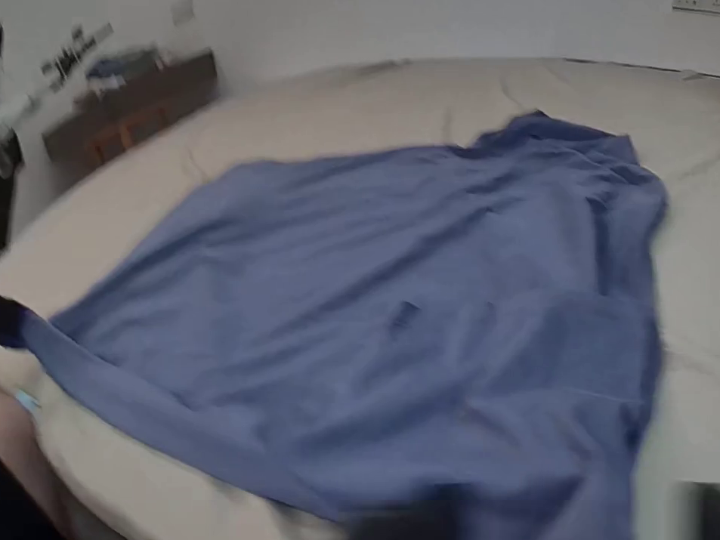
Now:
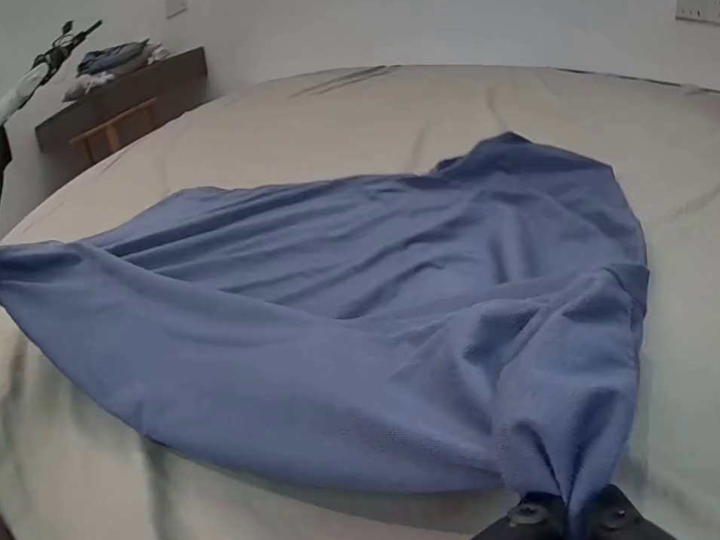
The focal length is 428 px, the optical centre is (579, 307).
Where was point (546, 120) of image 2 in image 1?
[559, 103]
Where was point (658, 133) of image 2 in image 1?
[662, 112]
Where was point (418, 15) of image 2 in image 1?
[425, 12]
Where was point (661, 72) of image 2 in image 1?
[660, 59]
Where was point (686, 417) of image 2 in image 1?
[705, 314]
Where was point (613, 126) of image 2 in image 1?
[621, 107]
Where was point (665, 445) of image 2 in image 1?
[691, 332]
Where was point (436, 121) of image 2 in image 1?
[458, 107]
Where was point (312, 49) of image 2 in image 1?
[322, 48]
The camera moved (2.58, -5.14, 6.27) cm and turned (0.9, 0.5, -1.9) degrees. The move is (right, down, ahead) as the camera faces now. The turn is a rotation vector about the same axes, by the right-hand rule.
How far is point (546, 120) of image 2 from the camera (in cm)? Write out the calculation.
Same point in image 1: (559, 103)
Lens distortion: too large to triangulate
Depth: about 70.3 cm
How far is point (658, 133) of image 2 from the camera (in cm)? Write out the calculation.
Same point in image 1: (662, 112)
Lens distortion: too large to triangulate
Depth: about 68.6 cm
